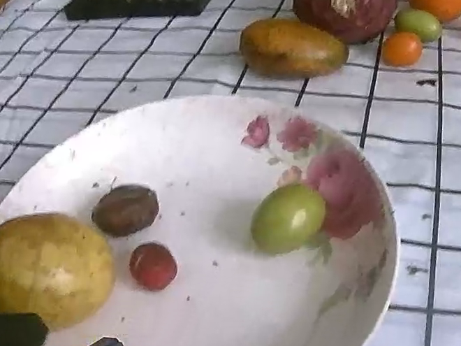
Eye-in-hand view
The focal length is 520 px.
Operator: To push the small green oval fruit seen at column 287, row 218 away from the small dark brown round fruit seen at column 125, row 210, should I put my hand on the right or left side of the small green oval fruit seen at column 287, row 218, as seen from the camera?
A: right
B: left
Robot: B: left
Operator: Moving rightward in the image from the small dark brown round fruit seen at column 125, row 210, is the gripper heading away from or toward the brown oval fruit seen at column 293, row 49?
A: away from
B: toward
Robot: B: toward
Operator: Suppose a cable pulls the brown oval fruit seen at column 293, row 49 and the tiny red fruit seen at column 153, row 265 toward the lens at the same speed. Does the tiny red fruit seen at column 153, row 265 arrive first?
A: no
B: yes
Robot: B: yes
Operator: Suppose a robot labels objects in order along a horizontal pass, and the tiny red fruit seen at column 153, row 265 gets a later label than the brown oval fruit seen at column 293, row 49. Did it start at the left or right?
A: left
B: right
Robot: B: right
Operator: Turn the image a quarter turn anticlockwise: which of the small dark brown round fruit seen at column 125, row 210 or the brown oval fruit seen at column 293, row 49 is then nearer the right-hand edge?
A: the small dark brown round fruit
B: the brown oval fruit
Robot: A: the small dark brown round fruit
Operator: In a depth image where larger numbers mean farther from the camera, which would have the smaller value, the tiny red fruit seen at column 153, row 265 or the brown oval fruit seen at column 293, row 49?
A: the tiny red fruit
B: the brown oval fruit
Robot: A: the tiny red fruit
